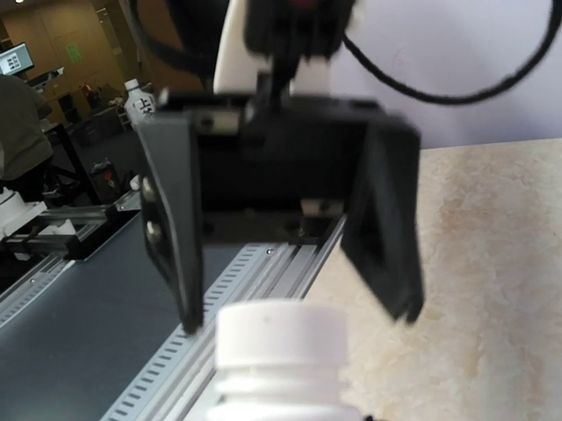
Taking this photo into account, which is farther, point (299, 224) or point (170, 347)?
point (170, 347)

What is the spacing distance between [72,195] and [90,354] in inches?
128.75

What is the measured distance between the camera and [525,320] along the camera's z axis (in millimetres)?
349

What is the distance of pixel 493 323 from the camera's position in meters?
0.360

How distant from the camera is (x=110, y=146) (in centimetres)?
434.6

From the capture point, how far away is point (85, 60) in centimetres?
464.3

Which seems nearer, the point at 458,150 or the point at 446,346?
the point at 446,346

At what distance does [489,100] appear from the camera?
666 mm

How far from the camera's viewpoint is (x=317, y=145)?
0.180 metres

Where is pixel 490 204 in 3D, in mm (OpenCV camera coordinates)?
(262, -8, 517)

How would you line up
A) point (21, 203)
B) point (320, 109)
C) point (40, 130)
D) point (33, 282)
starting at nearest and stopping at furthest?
point (320, 109)
point (33, 282)
point (21, 203)
point (40, 130)

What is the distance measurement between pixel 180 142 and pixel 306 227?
77mm

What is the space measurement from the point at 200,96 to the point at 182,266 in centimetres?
8.3

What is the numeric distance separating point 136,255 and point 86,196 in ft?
10.116

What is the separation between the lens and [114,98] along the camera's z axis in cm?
498.4

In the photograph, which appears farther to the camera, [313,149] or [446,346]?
[446,346]

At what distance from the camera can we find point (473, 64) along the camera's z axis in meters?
0.648

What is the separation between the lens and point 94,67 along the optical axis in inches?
185.29

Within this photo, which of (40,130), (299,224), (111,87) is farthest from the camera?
(111,87)

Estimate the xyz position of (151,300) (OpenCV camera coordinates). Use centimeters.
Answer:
(-16.3, 11.6, 56.5)

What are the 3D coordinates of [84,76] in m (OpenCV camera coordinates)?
(-2.149, -1.505, 4.676)

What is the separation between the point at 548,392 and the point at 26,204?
1.082 metres

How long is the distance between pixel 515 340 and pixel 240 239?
0.269 metres
